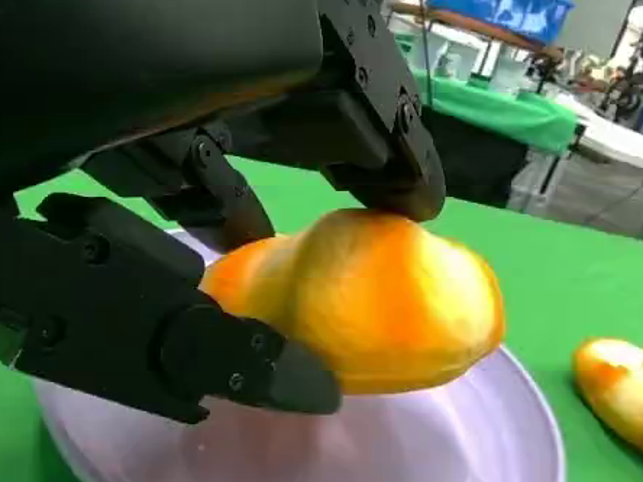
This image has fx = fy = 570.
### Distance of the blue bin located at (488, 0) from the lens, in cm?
92.1 centimeters or so.

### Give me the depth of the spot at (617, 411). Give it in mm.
Its depth is about 258 millimeters.

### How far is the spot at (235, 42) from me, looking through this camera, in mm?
74 millimeters or so.

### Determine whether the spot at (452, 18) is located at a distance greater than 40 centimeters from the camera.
yes

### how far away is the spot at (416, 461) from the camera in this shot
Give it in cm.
Estimated at 21.2 centimeters.

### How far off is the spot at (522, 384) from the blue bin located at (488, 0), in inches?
It's about 33.0 inches.

